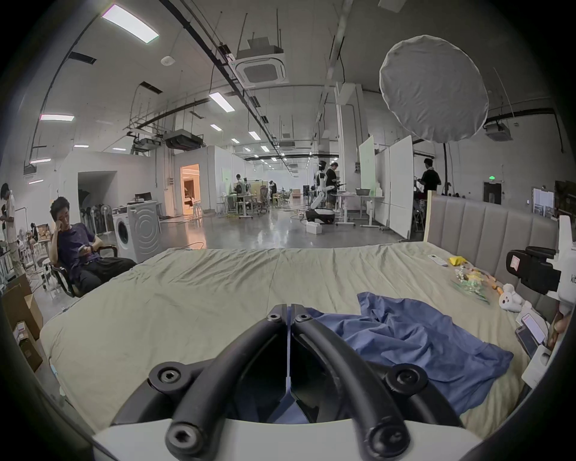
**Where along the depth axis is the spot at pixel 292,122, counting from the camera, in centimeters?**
about 704.1 centimeters

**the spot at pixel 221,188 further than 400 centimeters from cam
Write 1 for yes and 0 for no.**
1

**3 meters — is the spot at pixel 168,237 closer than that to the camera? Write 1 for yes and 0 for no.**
0

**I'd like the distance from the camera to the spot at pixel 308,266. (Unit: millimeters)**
about 809 millimeters

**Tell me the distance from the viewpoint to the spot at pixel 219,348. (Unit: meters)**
about 0.336 meters

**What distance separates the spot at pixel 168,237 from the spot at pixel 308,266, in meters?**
about 4.190 meters

